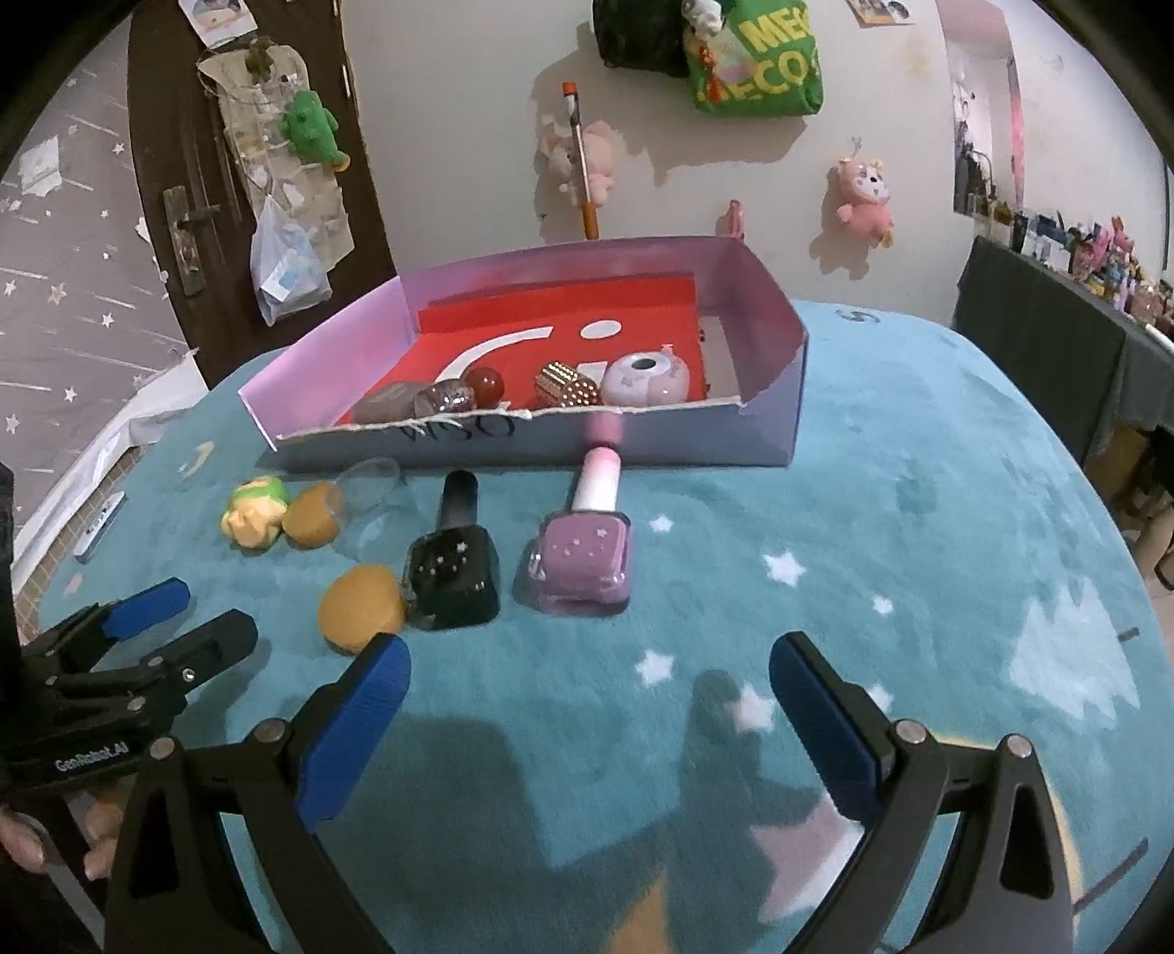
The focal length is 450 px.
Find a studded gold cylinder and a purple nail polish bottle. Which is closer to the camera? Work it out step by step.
Studded gold cylinder: at (560, 385), depth ≈ 23.6 cm
Purple nail polish bottle: at (580, 555), depth ≈ 15.4 cm
Depths: 15.4 < 23.6
Answer: purple nail polish bottle
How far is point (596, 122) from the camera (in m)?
0.833
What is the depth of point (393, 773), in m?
0.119
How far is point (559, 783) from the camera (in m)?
0.114
